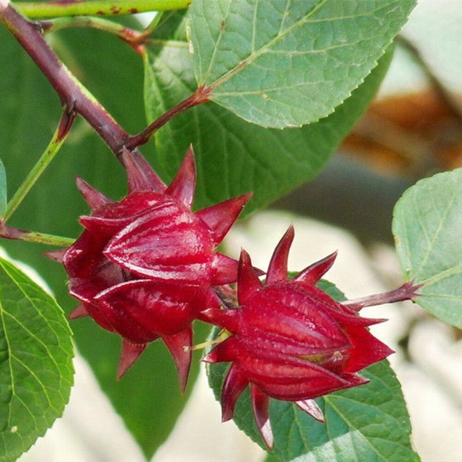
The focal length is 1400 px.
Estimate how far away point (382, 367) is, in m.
0.312
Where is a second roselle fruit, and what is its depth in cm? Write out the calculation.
Location: (290, 339)
Edges: (272, 445), (286, 232)
Size in pixels = √((286 − 272)² + (445 − 232)²) = 213 px
Real size ≈ 4.1 cm
Distance = focal length × real size ÷ size in pixels = 1400 × 4.1 ÷ 213 = 26.9 cm
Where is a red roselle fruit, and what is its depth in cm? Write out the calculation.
Location: (150, 260)
Edges: (120, 376), (189, 149)
Size in pixels = √((189 − 120)² + (376 − 149)²) = 237 px
Real size ≈ 4.6 cm
Distance = focal length × real size ÷ size in pixels = 1400 × 4.6 ÷ 237 = 27.2 cm
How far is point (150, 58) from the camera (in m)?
0.379
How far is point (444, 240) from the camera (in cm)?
31.8
